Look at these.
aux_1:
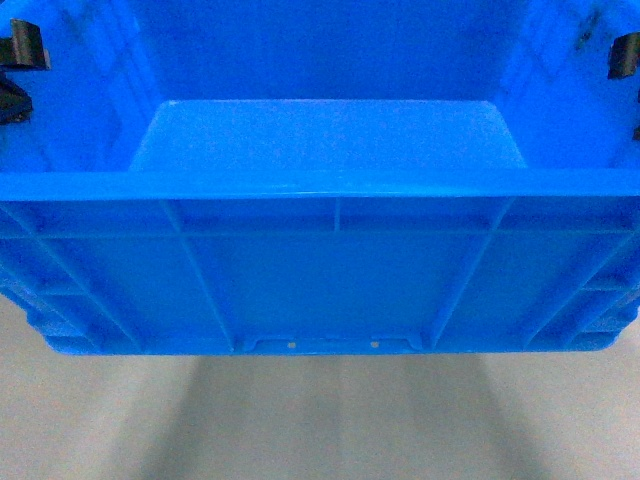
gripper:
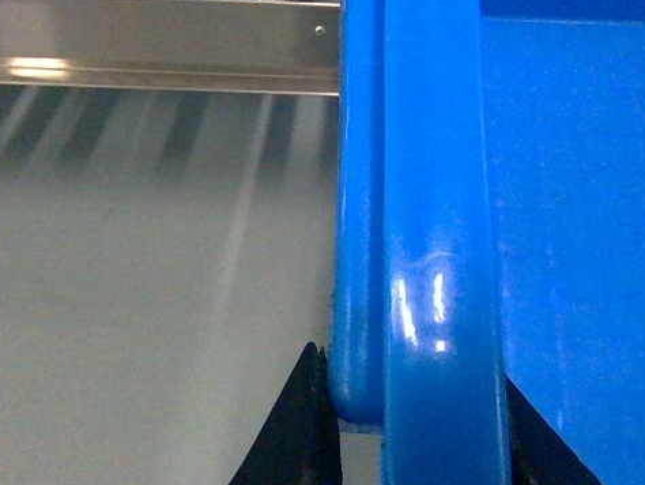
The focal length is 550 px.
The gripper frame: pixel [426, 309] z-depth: 2.8 inches.
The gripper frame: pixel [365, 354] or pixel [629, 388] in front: Pixel [365, 354].
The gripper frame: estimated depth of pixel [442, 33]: 3.3 inches.
